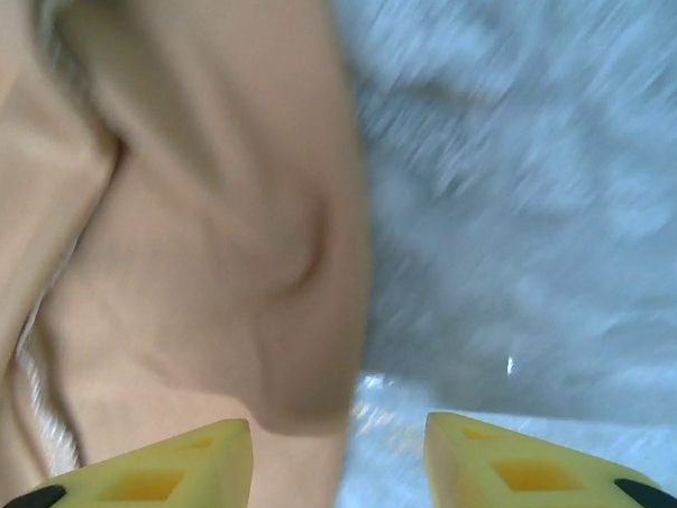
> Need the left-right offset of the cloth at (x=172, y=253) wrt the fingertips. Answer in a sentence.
In the left-right direction, the cloth at (x=172, y=253) is displaced from the claw by 36 mm to the left.
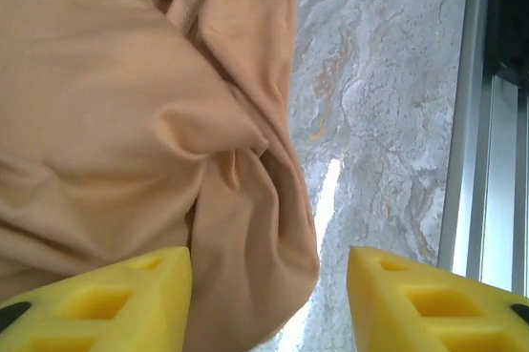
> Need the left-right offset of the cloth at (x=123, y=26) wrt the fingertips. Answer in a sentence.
In the left-right direction, the cloth at (x=123, y=26) is displaced from the claw by 56 mm to the left.
